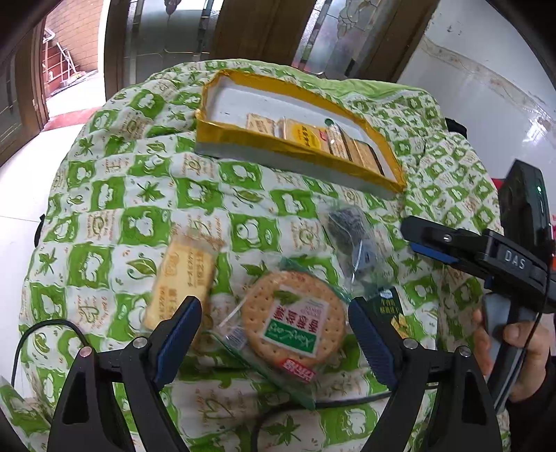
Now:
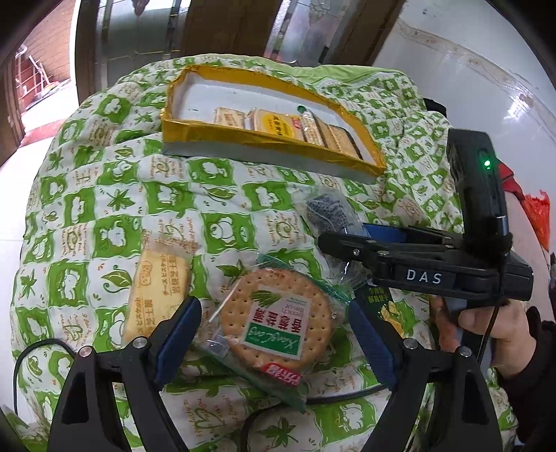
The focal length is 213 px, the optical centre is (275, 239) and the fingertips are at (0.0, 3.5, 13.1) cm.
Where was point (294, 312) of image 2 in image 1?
[312, 313]
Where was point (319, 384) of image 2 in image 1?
[327, 387]
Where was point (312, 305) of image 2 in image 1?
[329, 308]
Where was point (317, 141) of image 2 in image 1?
[342, 154]
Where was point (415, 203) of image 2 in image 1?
[432, 219]
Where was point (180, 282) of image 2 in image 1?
[205, 275]
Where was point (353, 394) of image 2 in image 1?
[358, 399]
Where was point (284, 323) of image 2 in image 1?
[302, 322]
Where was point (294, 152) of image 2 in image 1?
[321, 163]
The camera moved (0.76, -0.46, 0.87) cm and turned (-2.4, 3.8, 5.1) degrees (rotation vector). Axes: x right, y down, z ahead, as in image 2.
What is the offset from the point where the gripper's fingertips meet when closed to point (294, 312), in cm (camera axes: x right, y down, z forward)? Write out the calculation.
Match in image 1: (312, 313)
Lens distortion: small
With the camera's turn undone = (312, 313) rotated by (2.4, -3.8, -5.1) degrees = (303, 300)
Disparity in y = 300 − 312 = -12 px
Pixels from centre = 300 − 239 = 61 px
Depth = (focal length × move down − pixels from centre × move ahead) / disparity = (213 × (-0.46) − 61 × 0.87) / (-12) = (-97.98 − 53.07) / (-12) = -151.05 / (-12) = 12.6 cm
Right of the camera ≈ 1.2 cm
Down from the camera ≈ 4.5 cm
Offset = (right, down, depth) − fingertips = (1.2, 4.5, 12.6) − (0.0, 3.5, 13.1) = (1.2, 1.0, -0.5) cm
Is that point where the fingertips would close? yes
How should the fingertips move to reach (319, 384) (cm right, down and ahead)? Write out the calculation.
Match in image 1: (327, 387)
Lens distortion: large, but it mostly cancels out here
With the camera's turn undone = (327, 387) rotated by (2.4, -3.8, -5.1) degrees = (323, 368)
Disparity in y = 368 − 384 = -16 px
Pixels from centre = 368 − 239 = 129 px
Depth = (focal length × move down − pixels from centre × move ahead) / disparity = (213 × (-0.46) − 129 × 0.87) / (-16) = (-97.98 − 112.23) / (-16) = -210.21 / (-16) = 13.1 cm
Right of the camera ≈ 3.3 cm
Down from the camera ≈ 10.9 cm
Offset = (right, down, depth) − fingertips = (3.3, 10.9, 13.1) − (0.0, 3.5, 13.1) = (3.3, 7.4, 0.0) cm
Is that point where the fingertips would close? no
